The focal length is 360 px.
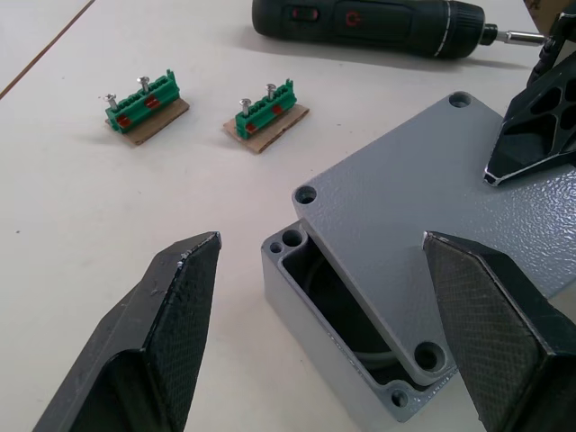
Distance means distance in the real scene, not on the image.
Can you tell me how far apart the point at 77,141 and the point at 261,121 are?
0.107 meters

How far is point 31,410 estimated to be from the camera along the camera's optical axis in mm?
129

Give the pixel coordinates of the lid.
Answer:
(424, 225)

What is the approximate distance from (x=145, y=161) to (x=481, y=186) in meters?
0.169

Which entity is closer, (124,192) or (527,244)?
(527,244)

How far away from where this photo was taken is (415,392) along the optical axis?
96mm

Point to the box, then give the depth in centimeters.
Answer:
(334, 361), 11.6 centimeters

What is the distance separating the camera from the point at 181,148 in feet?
0.684

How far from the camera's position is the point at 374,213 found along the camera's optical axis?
117mm

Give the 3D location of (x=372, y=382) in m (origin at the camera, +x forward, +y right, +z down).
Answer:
(0.098, 0.023, 0.047)

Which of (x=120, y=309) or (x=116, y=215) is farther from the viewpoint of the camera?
(x=116, y=215)

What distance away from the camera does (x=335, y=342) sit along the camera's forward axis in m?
0.105

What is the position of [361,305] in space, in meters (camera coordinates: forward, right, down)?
(0.108, 0.022, 0.028)

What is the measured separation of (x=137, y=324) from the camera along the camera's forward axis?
0.060 meters

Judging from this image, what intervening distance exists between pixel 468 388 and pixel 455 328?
0.013 m

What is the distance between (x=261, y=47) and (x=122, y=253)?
0.609 feet

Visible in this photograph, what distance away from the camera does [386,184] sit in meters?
0.122

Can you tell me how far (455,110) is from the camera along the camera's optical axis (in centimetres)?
14.0

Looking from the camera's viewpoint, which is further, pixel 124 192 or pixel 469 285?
pixel 124 192
